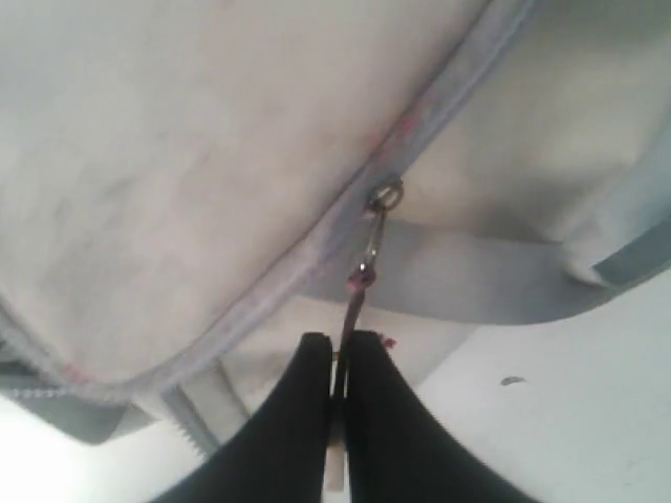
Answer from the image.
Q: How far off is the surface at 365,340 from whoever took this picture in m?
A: around 0.111 m
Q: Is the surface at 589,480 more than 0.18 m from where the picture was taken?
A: yes
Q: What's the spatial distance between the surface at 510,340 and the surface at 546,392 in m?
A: around 0.034 m
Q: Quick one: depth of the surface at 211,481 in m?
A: around 0.063 m
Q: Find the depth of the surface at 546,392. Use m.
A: around 0.271 m
